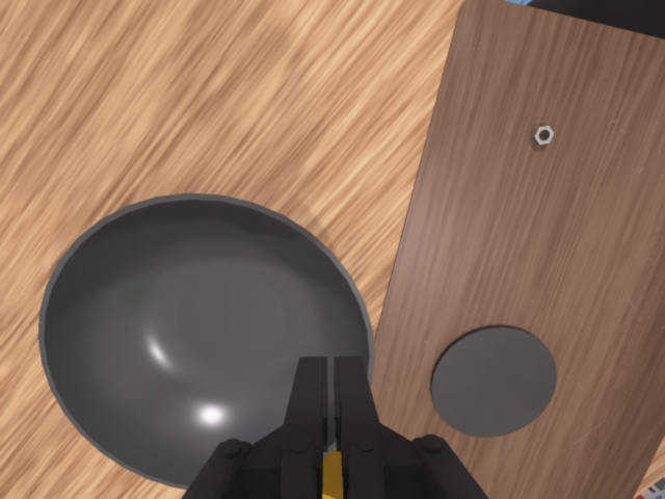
quick check: the nut at (547,136) or the coaster at (493,381) closer to cam? nut
Work out how much farther the bowl at (192,329) lies from the camera than the point at (98,257) does. In centimetres, please. Number only. 4.6
In this image, is the point at (88,8) over 15 centimetres away from the camera? Yes.
I want to know how far the point at (57,267) is from the camera. In centimetres, please. Number only. 19.5
How far does the point at (583,126) lie from the point of view of this shot, in centimetres? Number only. 23.0
Taking 10 centimetres as the threshold, is the point at (602,60) beyond it from the camera? Yes.
